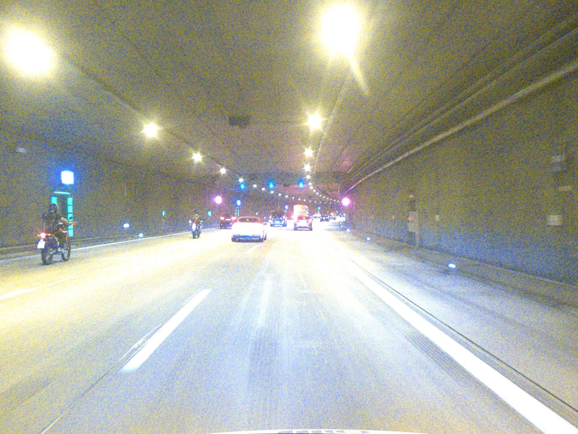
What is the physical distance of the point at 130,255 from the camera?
21.7m

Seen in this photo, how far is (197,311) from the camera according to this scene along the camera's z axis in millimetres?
9323

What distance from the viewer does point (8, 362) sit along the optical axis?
5.99m

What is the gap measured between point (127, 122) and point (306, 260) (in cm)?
876

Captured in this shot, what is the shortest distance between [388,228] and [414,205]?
25.7ft

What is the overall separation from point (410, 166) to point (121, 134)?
43.0 ft

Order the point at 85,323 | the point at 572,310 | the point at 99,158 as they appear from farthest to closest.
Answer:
the point at 99,158
the point at 572,310
the point at 85,323

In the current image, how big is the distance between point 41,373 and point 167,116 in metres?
16.9

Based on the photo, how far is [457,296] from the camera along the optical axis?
1134 cm

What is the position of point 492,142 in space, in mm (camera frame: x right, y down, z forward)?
(5632, -1955, 16104)

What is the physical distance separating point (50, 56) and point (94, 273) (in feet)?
17.0

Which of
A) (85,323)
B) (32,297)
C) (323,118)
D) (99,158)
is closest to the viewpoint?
(85,323)

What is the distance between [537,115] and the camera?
1312 cm

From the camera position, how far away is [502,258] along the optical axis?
1556 cm

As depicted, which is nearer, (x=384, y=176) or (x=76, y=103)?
(x=76, y=103)

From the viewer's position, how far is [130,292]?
1138cm

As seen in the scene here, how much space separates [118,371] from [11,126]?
60.0ft

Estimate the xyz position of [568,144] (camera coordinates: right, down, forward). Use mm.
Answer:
(5637, -1387, 11728)

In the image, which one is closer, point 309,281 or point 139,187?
point 309,281

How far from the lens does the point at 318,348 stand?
6.77 meters

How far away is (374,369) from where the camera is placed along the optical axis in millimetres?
5982

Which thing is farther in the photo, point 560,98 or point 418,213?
point 418,213

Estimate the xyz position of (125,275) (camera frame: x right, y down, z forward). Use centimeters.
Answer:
(-414, 140, 1482)
